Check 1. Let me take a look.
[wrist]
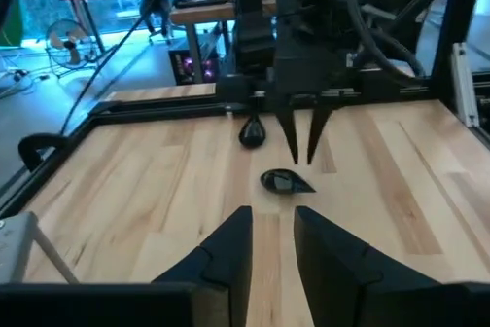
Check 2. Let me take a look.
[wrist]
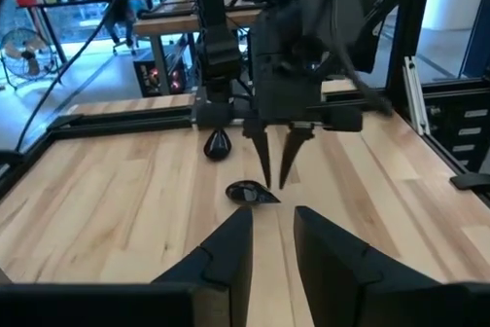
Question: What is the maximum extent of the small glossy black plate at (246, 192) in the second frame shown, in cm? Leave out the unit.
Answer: 6.7

